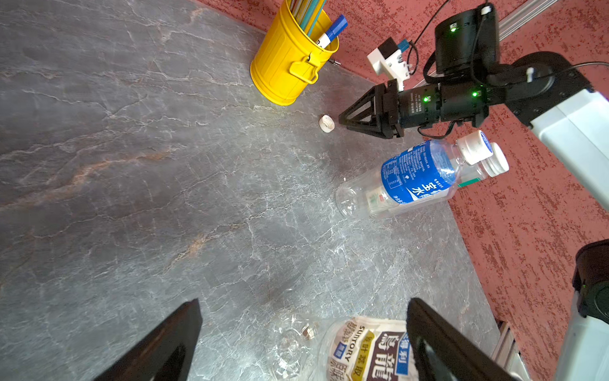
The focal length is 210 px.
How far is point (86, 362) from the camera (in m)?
0.16
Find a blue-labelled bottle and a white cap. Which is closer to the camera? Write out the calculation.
Blue-labelled bottle: pixel (422, 172), depth ≈ 25.9 cm
White cap: pixel (474, 146), depth ≈ 23.1 cm
Compare the depths: 23.1 < 25.9
Closer to the camera: white cap
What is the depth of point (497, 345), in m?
0.54
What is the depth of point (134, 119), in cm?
22.9
